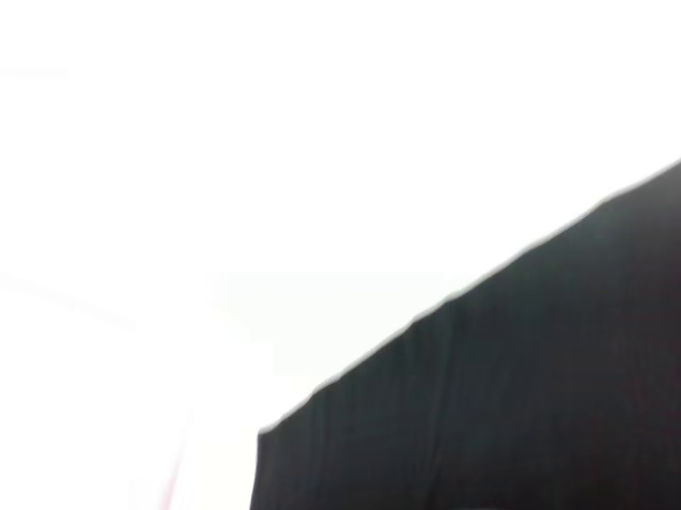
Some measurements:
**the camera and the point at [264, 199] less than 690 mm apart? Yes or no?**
no

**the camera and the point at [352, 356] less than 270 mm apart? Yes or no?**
no

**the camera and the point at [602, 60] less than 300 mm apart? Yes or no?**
no

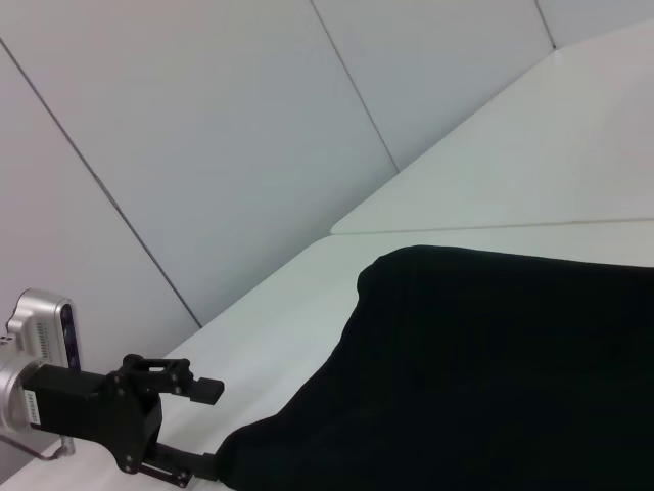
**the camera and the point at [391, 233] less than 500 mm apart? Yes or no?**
no

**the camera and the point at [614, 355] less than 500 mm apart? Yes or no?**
yes

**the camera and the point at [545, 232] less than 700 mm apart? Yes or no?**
yes

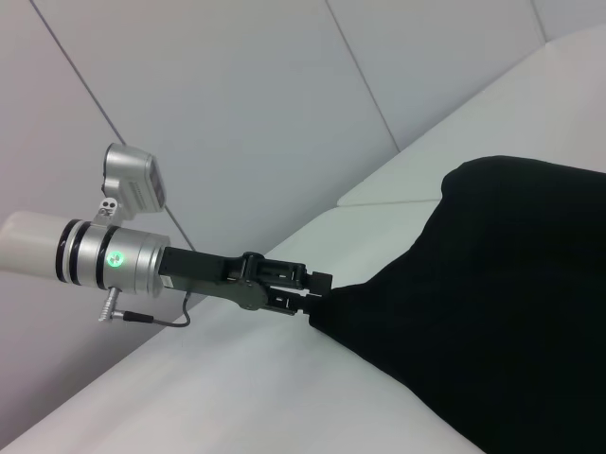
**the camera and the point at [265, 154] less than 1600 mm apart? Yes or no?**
yes

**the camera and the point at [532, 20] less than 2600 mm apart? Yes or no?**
yes

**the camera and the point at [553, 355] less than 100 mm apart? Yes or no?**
no

